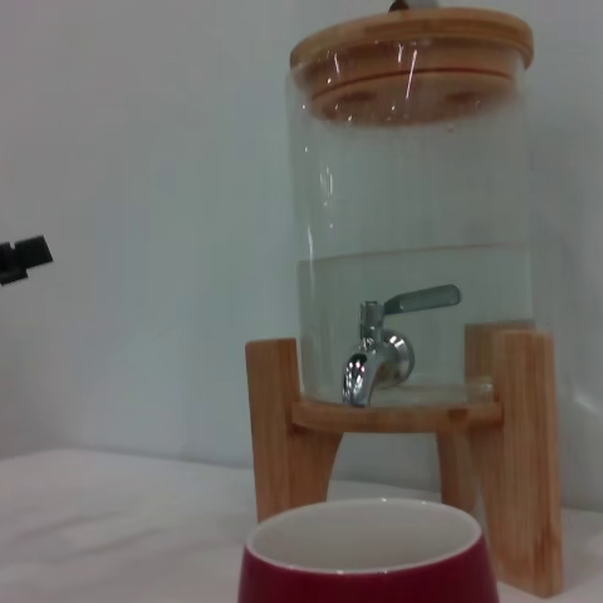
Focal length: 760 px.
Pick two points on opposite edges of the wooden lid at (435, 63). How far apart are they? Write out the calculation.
Real span: about 14.8 cm
Endpoints: (290, 63), (530, 63)
Apparent span = 530 - 290 = 240 px
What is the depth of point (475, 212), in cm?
44.7
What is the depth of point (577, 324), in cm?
55.7
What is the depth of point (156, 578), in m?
0.474
